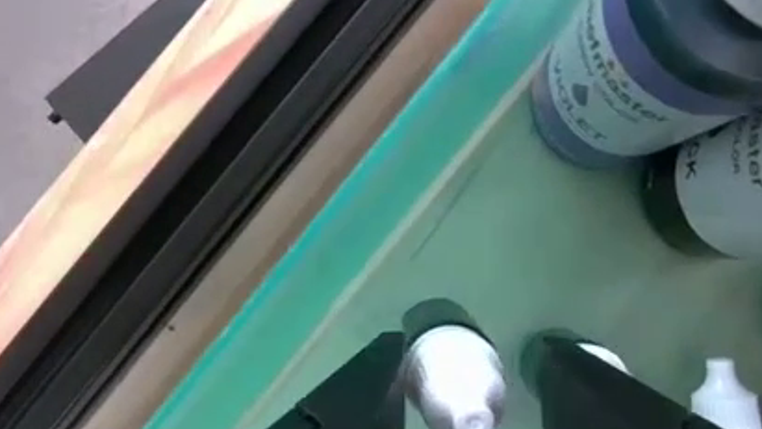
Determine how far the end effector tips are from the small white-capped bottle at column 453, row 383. ~0.4 inches
